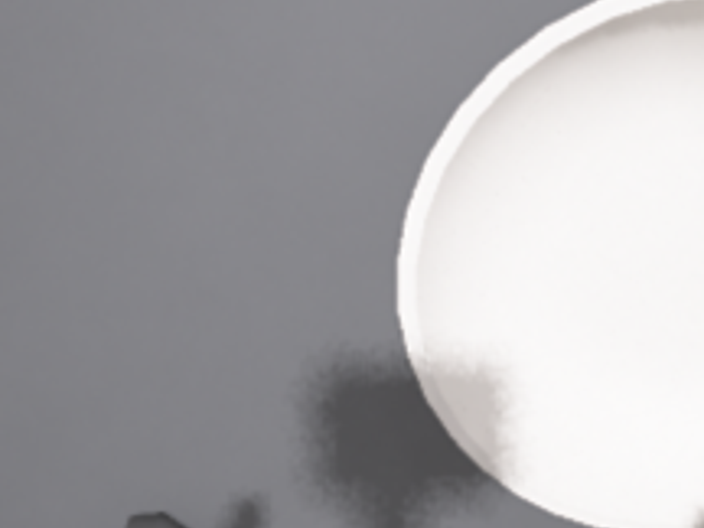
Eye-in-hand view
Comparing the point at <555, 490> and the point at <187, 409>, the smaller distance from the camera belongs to the point at <555, 490>.
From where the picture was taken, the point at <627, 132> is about 15.4 centimeters away.
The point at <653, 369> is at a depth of 17.2 centimeters.
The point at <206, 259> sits 18.4 centimeters from the camera.
